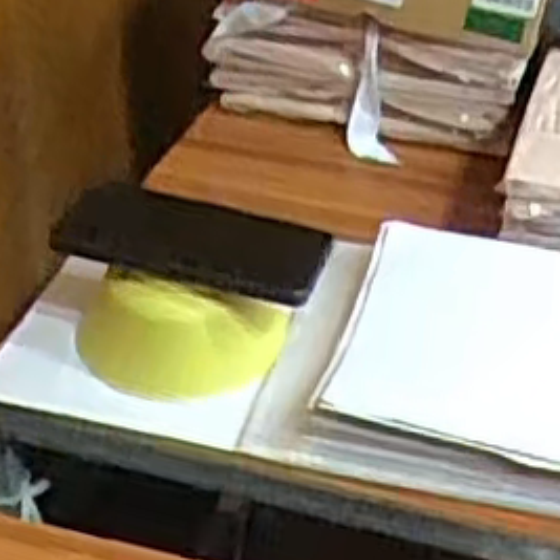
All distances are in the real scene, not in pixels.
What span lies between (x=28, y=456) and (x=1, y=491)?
42 millimetres

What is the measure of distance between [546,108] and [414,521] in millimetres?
361

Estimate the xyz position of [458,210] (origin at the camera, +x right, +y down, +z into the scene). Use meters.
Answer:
(0.139, -0.054, 0.969)

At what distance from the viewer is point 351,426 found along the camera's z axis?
0.723m

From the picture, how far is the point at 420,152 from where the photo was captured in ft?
3.405

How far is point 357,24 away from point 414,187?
140 mm

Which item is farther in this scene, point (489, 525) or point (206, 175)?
point (206, 175)

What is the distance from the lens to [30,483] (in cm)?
83.4

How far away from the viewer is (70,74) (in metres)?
1.266

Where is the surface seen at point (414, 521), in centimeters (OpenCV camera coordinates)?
(7.8, 13.9, 72.7)

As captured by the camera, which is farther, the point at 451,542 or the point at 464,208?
the point at 464,208

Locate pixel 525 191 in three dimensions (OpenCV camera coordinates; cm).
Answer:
(17.0, -6.1, 85.8)

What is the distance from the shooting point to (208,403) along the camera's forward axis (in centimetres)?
77.6

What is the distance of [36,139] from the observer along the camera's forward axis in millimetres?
1293

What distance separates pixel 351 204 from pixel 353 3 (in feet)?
0.526

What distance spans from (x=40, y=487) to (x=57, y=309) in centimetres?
11.9

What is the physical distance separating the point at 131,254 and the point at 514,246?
0.889ft

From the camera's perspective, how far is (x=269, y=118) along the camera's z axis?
1081 mm

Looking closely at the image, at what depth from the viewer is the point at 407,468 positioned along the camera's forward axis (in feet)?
2.363

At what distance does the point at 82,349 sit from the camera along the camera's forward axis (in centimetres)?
80.0
